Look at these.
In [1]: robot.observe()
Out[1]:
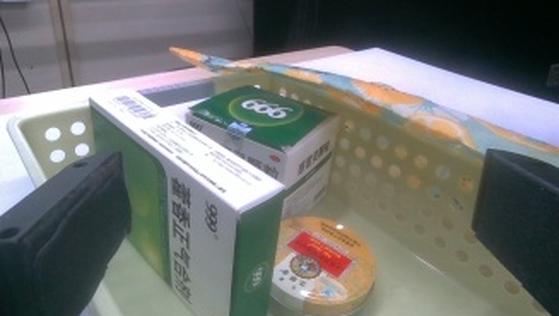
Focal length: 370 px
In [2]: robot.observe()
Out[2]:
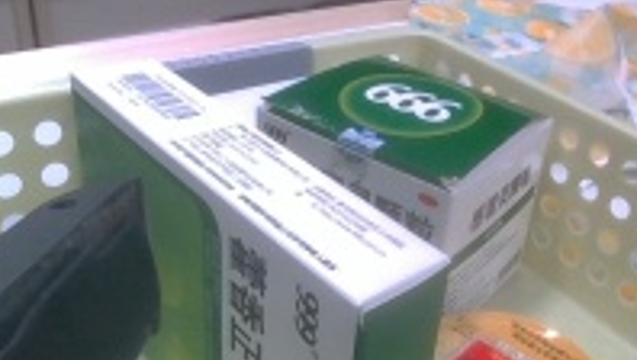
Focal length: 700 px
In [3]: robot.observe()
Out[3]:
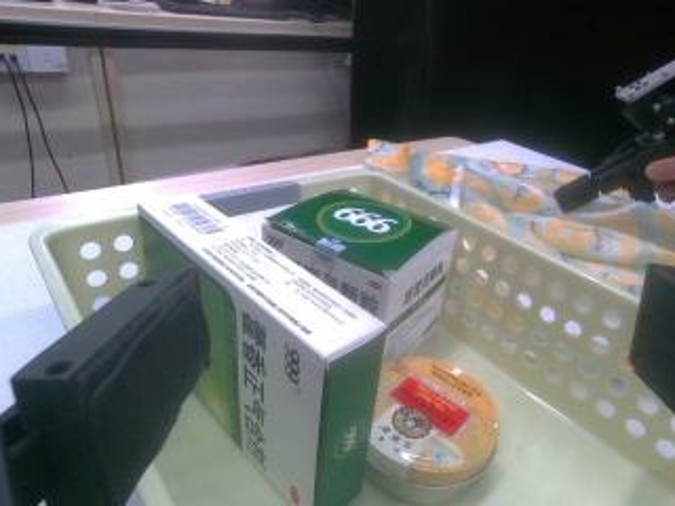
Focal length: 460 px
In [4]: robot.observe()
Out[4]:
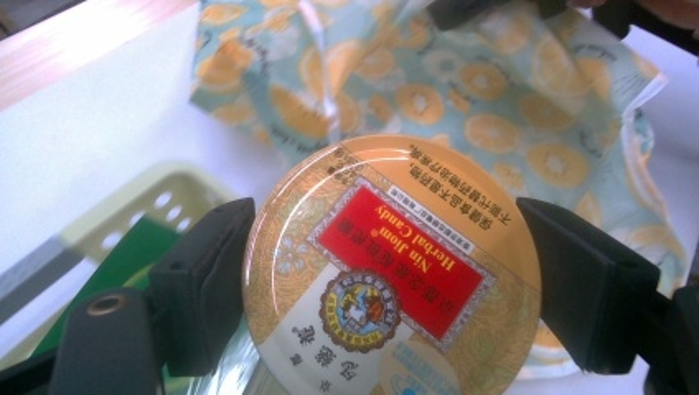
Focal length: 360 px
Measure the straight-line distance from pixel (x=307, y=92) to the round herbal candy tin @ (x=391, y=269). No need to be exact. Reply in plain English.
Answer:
My estimate is 167 mm.
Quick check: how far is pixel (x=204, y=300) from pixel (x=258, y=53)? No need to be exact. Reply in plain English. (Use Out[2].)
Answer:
Best guess: 124 mm.
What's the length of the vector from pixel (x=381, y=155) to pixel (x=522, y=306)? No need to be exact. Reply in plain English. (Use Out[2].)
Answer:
The distance is about 103 mm.
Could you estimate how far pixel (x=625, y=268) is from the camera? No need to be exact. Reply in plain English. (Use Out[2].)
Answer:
The camera is 258 mm from pixel (x=625, y=268).
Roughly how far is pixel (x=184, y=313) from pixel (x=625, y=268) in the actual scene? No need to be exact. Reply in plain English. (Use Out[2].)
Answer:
roughly 164 mm
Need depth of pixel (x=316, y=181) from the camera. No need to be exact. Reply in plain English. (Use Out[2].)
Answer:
About 182 mm from the camera.
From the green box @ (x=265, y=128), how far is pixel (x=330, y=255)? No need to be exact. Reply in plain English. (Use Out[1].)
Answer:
Around 88 mm.
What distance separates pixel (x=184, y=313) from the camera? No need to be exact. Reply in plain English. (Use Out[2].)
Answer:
Roughly 213 mm.
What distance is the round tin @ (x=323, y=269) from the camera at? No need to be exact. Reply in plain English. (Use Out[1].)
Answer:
It's roughly 218 mm from the lens.
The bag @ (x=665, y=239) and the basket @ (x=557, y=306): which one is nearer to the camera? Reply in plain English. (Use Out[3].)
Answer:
The nearer one is the basket.
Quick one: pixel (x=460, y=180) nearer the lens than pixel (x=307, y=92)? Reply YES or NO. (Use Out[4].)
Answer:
YES
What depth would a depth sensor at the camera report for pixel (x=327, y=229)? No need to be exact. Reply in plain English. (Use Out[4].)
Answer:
It's about 73 mm away.
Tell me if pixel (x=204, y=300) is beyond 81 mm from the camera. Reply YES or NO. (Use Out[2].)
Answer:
YES
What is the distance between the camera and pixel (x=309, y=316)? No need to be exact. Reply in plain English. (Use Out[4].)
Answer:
The depth is 68 mm.
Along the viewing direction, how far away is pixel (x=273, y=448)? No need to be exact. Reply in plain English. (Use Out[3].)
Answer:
189 mm or so.
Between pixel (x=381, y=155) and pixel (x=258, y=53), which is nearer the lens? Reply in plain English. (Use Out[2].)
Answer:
Pixel (x=381, y=155), I think.
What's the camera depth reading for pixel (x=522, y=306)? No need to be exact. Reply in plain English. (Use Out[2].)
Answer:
I'd say 283 mm.
